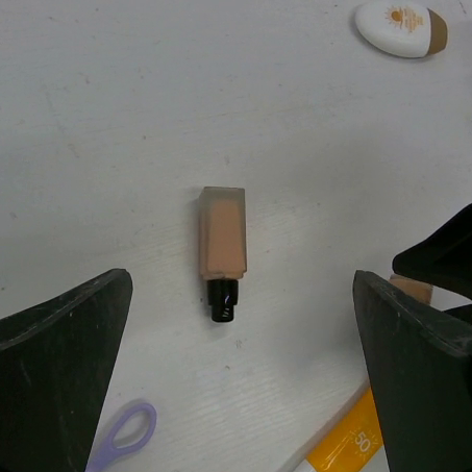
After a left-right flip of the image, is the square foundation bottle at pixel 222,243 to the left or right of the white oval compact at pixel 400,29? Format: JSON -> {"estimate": "right"}
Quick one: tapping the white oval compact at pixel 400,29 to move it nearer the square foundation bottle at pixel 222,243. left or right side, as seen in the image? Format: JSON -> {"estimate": "right"}
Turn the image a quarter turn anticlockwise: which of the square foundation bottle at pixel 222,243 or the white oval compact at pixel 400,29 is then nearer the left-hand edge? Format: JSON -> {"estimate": "the white oval compact"}
